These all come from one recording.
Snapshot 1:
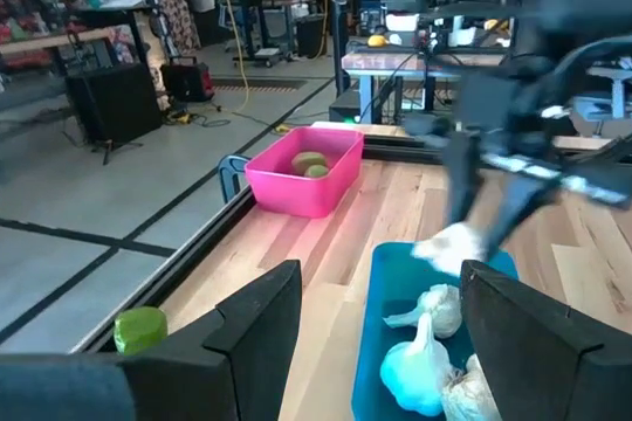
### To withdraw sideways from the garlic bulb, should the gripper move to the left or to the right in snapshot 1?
left

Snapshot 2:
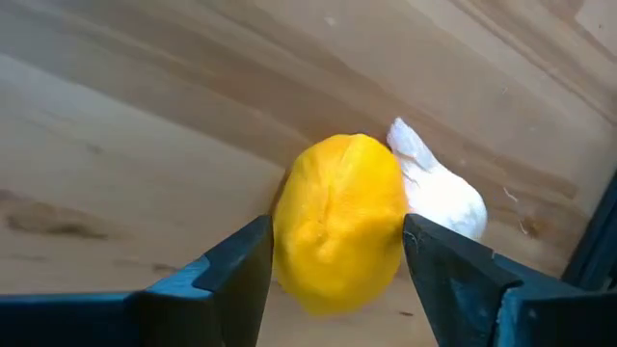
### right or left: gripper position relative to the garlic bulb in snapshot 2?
left

